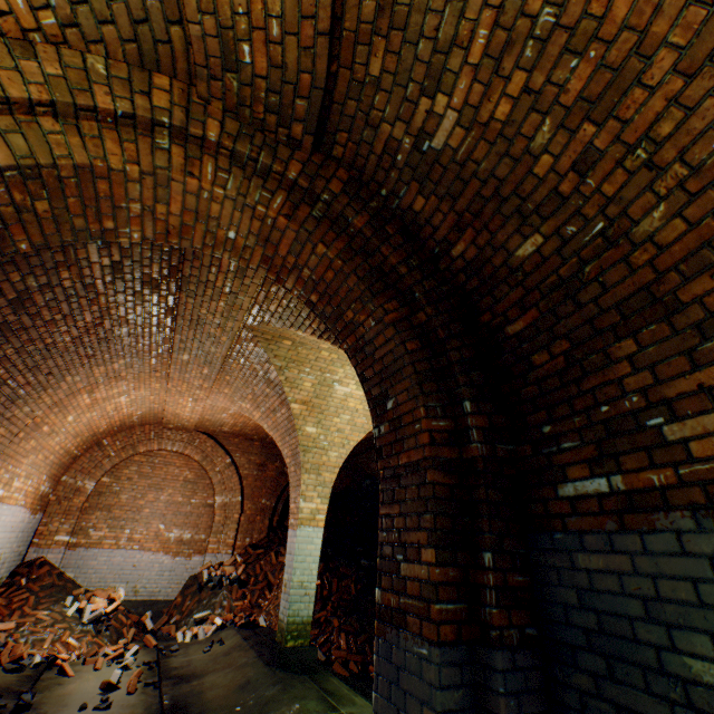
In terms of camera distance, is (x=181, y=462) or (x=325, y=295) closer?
(x=325, y=295)

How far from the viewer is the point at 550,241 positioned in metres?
2.20

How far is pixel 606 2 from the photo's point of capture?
60.2 inches

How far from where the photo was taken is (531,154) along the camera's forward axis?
2080 millimetres

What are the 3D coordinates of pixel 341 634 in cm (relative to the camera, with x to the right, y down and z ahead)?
(-30, 559, 720)

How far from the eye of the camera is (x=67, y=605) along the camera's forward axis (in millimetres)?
7316

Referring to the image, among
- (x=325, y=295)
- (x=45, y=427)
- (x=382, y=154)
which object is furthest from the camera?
(x=45, y=427)

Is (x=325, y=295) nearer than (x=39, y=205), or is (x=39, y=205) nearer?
(x=39, y=205)

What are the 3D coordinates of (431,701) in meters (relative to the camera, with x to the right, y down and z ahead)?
(0.39, 1.81, 1.88)

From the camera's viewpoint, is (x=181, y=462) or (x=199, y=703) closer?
(x=199, y=703)

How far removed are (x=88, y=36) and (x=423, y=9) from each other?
6.40 feet

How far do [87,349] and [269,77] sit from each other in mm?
4724

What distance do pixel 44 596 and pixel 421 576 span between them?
925 centimetres

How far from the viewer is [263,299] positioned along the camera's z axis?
456cm

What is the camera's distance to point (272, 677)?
484 cm

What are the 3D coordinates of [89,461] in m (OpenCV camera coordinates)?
(-6.88, 2.69, 9.20)

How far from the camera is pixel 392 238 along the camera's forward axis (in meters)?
2.85

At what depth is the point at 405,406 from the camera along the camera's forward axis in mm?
2691

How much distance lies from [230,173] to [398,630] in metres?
3.23

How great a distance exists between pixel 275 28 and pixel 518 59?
1.38m

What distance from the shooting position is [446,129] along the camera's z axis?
232 centimetres

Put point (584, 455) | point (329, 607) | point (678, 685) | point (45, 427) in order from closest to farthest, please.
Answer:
1. point (678, 685)
2. point (584, 455)
3. point (45, 427)
4. point (329, 607)

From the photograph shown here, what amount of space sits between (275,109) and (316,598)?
9.48 m
